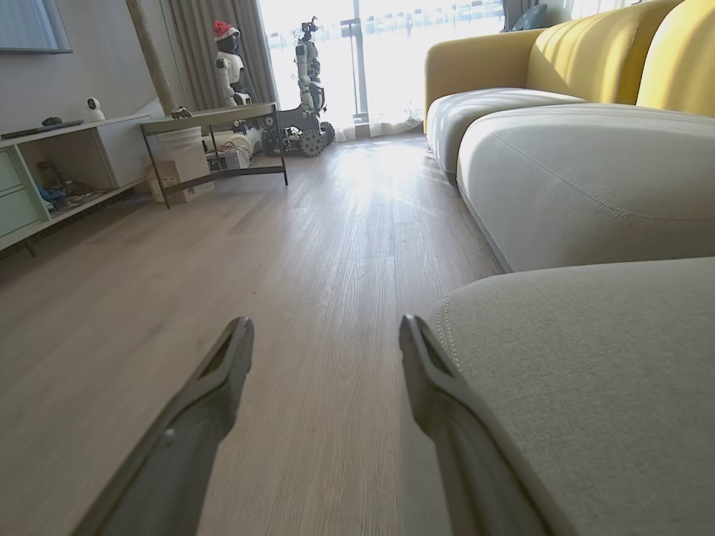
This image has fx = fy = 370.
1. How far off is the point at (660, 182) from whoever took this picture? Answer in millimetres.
536
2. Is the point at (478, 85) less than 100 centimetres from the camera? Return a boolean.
False
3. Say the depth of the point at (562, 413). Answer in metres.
0.222
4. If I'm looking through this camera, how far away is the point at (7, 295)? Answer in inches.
49.5
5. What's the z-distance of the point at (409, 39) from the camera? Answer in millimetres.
3379
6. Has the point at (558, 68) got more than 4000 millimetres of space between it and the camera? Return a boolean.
False
